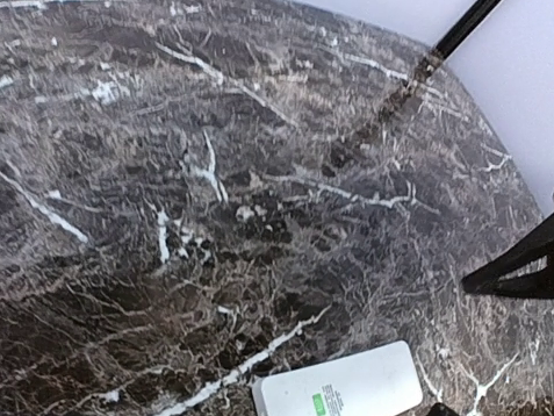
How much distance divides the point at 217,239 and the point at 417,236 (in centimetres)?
22.2

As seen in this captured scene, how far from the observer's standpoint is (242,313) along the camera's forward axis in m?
0.266

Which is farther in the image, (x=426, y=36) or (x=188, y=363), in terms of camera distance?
(x=426, y=36)

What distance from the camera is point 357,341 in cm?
29.7

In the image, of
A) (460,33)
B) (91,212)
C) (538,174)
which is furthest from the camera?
(460,33)

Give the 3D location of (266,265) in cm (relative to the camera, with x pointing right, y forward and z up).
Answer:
(-0.8, 29.5, -4.3)

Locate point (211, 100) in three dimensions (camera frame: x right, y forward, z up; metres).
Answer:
(-0.060, 0.363, 0.101)

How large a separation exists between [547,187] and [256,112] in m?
0.641

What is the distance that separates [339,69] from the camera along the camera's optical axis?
513mm

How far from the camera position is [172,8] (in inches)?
16.54

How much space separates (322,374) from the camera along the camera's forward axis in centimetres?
24.9

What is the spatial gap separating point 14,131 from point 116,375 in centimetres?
19.4

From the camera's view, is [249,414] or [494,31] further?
[494,31]

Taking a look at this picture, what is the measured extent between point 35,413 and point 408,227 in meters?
0.366

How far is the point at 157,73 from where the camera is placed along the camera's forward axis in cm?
35.0

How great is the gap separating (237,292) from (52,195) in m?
0.146

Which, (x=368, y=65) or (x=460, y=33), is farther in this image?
(x=460, y=33)

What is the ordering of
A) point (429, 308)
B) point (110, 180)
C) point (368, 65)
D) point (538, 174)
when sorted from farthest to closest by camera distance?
point (538, 174) > point (368, 65) > point (429, 308) > point (110, 180)

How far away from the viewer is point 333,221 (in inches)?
13.93

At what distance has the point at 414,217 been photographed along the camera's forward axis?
16.31 inches

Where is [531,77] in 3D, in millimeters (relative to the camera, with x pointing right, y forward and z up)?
(537, 693, 276)

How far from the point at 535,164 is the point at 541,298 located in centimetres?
62.0

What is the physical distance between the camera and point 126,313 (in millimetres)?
228
